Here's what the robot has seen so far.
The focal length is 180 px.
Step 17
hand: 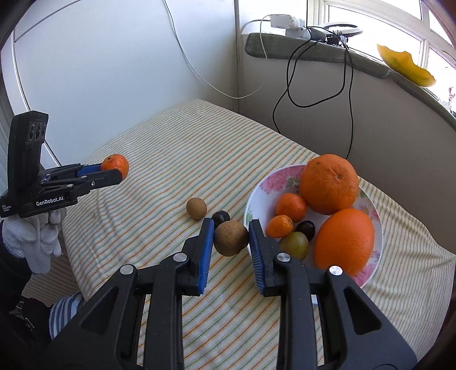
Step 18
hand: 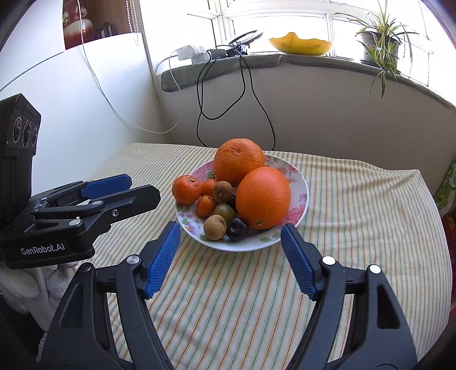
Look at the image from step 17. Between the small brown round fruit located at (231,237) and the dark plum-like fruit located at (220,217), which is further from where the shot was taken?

It's the dark plum-like fruit.

